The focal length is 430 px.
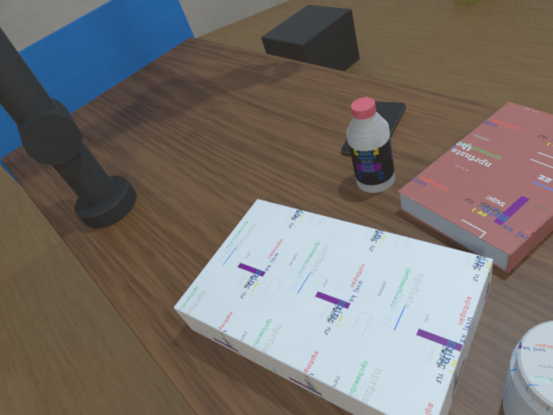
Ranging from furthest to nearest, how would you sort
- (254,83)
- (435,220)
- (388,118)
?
(254,83) → (388,118) → (435,220)

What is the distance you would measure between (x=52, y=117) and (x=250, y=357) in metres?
0.437

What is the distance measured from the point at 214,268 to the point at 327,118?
383 millimetres

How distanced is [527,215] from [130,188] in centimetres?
60.9

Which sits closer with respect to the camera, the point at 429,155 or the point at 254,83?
the point at 429,155

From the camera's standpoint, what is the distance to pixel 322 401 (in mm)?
433

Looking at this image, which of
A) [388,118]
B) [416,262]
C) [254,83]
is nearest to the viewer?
[416,262]

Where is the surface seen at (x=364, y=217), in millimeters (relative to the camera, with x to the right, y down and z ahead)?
(121, 14, 586)

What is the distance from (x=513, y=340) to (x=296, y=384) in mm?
222

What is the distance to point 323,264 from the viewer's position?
1.583 ft

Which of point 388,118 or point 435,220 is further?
point 388,118

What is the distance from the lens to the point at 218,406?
46.0cm

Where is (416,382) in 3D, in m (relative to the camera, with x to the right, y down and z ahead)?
(0.121, 0.151, 0.368)

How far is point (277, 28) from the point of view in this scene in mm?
2605

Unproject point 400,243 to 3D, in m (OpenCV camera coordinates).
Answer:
(0.138, 0.040, 0.472)

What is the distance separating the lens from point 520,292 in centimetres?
45.2

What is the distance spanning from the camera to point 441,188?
1.762 feet

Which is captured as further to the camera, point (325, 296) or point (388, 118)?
point (388, 118)

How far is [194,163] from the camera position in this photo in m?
0.795

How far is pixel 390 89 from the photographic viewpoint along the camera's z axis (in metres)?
0.780

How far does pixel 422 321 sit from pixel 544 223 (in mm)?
188

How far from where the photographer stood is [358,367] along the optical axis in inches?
15.40

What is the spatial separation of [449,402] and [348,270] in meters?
0.156
